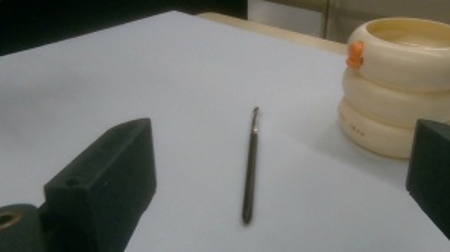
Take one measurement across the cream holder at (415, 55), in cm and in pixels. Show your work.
Physical size: about 12.9 cm
Opposite edges: (397, 157), (420, 19)
Size in pixels = sqrt((420 - 397)^2 + (157 - 19)^2) = 140 px
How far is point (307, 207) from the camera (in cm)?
24.6
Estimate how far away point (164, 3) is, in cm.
126.5
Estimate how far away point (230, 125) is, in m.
0.338
